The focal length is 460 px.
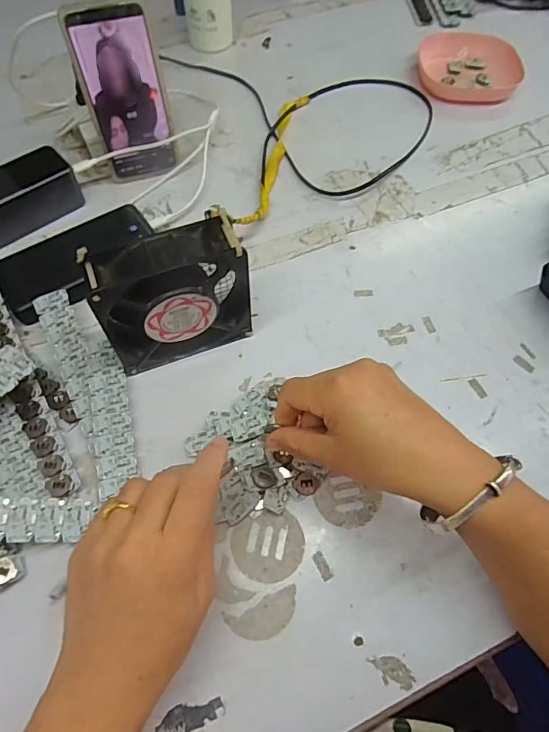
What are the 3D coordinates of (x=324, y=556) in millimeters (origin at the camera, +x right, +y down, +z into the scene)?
(37, 142, 343)

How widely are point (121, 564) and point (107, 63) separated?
0.464 meters

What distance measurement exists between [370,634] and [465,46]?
0.776m

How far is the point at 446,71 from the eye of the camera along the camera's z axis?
649 mm

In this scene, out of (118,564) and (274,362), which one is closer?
(118,564)

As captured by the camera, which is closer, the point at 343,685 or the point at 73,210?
the point at 343,685

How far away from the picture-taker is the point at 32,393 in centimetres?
38.7

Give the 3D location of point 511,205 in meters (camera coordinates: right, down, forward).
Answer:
(0.274, -0.186, 0.529)

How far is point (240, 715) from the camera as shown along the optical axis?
0.975 ft

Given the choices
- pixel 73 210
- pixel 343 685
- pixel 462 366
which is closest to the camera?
pixel 343 685

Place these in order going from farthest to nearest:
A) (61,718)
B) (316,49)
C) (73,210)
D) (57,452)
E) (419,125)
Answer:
(316,49), (419,125), (73,210), (57,452), (61,718)

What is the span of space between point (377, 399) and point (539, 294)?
11.36 inches

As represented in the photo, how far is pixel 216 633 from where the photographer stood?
319mm

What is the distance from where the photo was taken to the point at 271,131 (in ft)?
1.904

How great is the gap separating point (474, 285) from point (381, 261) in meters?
0.097

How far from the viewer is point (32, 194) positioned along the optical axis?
482mm

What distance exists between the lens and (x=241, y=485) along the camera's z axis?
36.0 cm

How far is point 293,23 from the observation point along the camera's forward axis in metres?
0.717

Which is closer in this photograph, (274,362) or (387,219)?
(274,362)

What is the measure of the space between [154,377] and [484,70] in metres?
0.656

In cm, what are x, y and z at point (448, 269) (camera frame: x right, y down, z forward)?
(18.2, -10.1, 47.8)

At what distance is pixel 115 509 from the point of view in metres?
0.274

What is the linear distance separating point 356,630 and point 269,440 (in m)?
0.144
